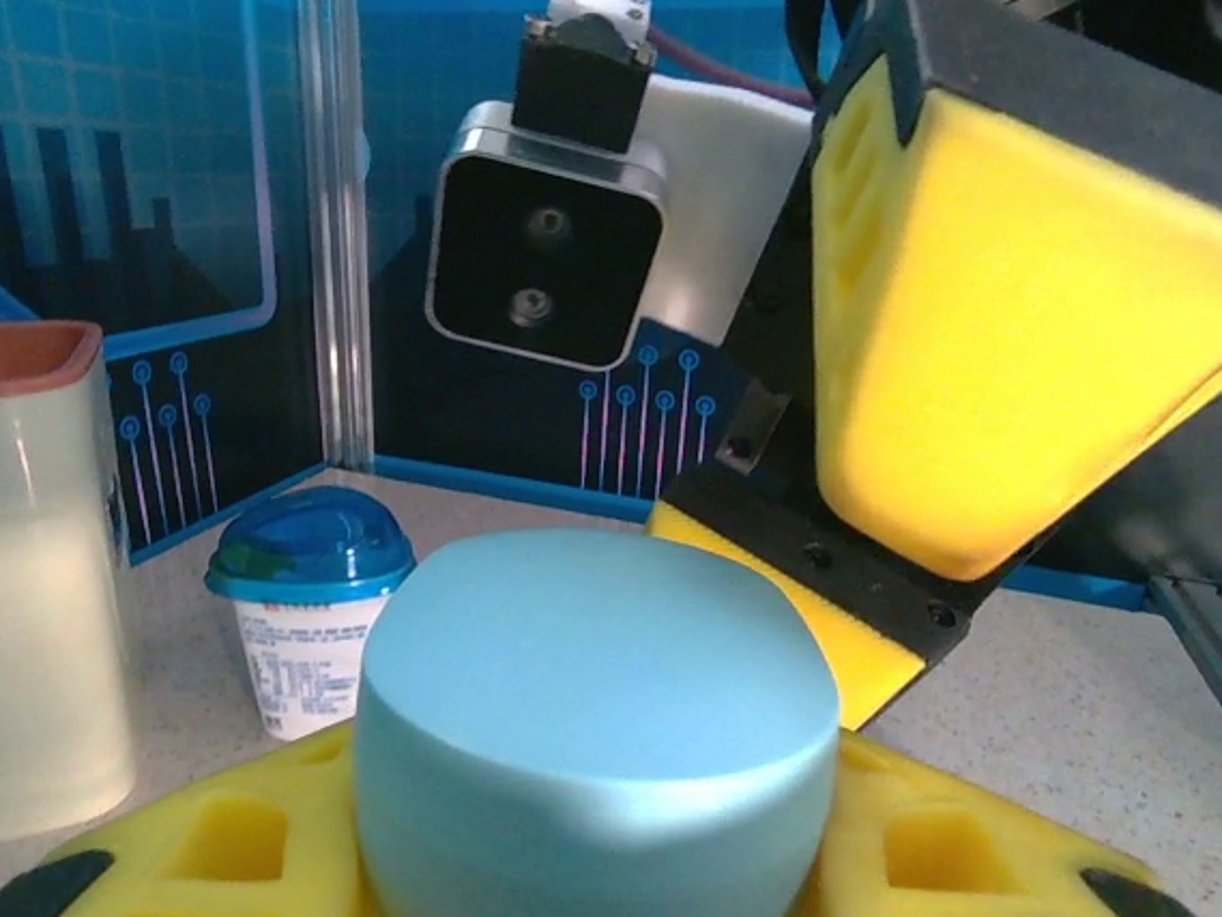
Quick one: depth of the lid @ column 318, row 544? Reply in plain English.
Answer:
40.3 centimeters or so.
What's the lid @ column 318, row 544's width? Reply in plain English.
Answer:
Looks like 8.8 centimeters.
Find the depth of the pale blue charging case. Reply in plain English.
Answer:
Looks like 5.7 centimeters.
I'd like to know the distance between the lid @ column 318, row 544 and the pale blue charging case @ column 595, row 714. Reply in plain English.
Answer:
I get 36.9 centimeters.
